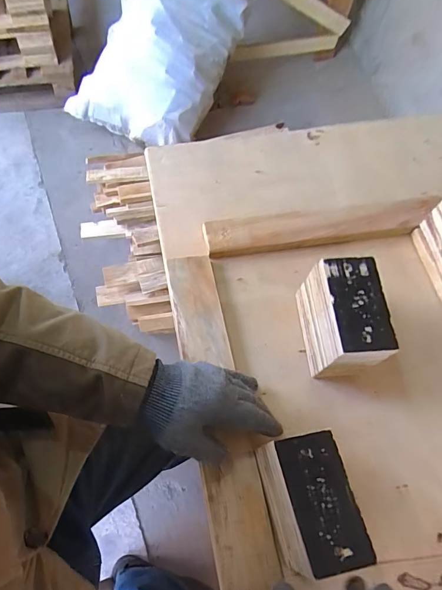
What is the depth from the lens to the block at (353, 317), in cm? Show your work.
Edges: (327, 258), (354, 373)
True size across the line of sight ~ 13.9 cm
Size in the image = sqrt((354 - 327)**2 + (373 - 258)**2) = 118 px
Focal length ~ 370 px
Distance = focal length * true size / size in the image = 370 * 13.9 / 118 = 43.6 cm
